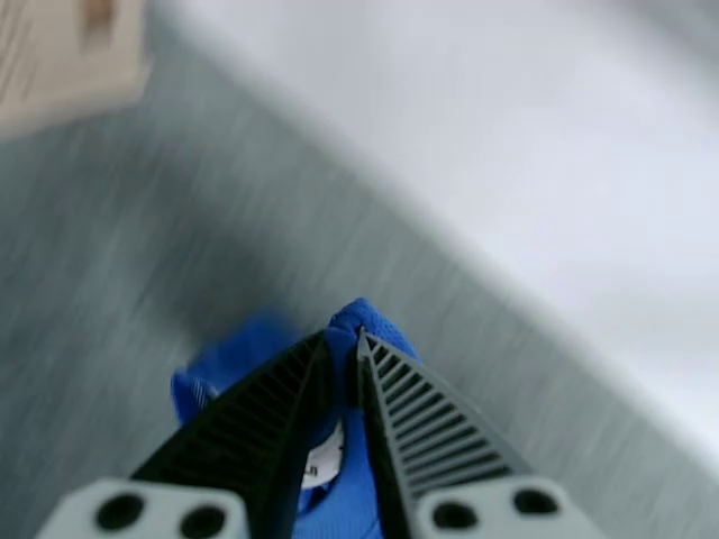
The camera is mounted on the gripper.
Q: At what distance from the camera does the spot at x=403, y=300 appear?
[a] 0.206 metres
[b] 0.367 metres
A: [b]
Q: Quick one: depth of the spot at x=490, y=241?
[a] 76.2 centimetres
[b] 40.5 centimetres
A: [b]
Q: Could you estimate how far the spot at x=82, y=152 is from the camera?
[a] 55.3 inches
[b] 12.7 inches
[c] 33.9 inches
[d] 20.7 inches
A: [b]
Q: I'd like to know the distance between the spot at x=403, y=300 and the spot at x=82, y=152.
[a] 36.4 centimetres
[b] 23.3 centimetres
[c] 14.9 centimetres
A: [b]
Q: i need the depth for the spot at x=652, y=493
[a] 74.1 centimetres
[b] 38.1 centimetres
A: [b]
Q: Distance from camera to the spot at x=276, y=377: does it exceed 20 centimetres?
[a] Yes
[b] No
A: [b]
